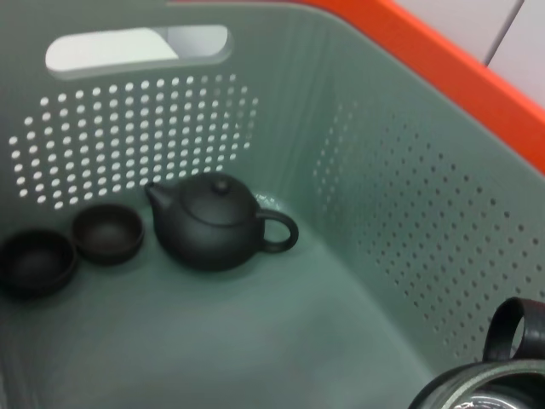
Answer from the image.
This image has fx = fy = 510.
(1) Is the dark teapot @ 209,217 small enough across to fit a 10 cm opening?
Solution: yes
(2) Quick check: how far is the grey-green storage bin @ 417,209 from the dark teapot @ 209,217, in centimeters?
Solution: 13.6
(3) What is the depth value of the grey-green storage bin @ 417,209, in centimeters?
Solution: 32.7
